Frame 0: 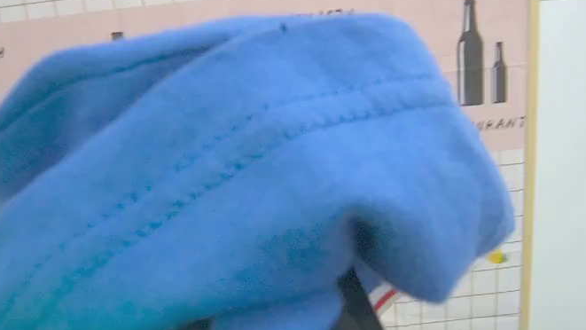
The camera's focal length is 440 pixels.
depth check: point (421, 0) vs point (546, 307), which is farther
point (546, 307)
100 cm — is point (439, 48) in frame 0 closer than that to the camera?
Yes
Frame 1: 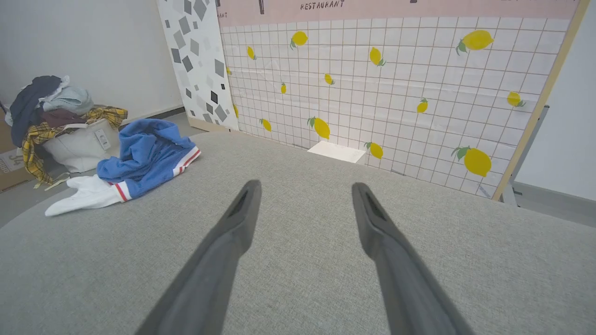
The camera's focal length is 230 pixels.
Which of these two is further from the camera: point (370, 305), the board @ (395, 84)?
board @ (395, 84)
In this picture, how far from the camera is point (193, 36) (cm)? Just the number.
124.7
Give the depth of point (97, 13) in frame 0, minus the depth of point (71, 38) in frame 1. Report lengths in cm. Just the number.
-62.7
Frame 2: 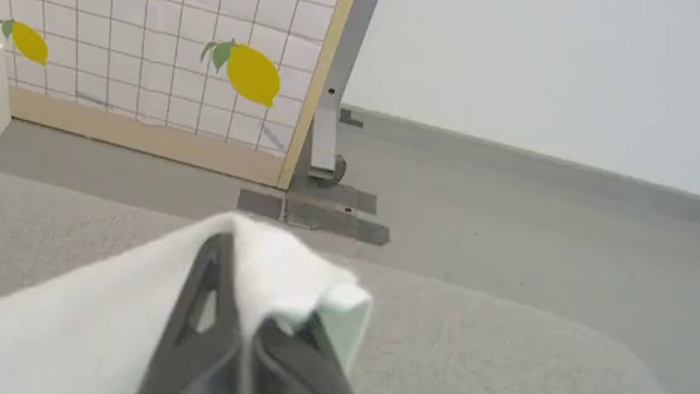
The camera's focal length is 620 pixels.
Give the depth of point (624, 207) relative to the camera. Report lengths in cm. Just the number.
130.4
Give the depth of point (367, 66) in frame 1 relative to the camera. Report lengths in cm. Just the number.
81.8
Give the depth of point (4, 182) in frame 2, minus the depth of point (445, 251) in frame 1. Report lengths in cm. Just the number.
15.8
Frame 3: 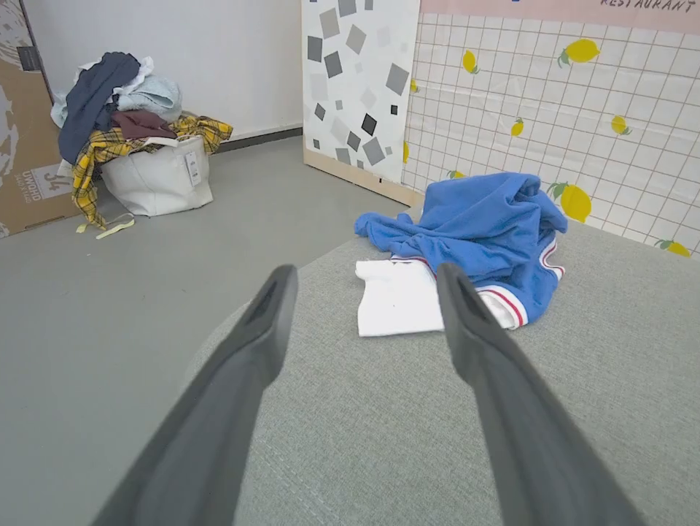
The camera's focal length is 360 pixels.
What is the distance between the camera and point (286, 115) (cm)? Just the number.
196.4
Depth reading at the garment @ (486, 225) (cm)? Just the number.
33.9
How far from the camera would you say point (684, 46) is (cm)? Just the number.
67.3
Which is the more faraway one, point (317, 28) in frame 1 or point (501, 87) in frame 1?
point (317, 28) in frame 1
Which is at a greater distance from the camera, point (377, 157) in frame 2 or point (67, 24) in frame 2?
point (377, 157) in frame 2
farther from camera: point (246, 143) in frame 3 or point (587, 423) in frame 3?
point (246, 143) in frame 3
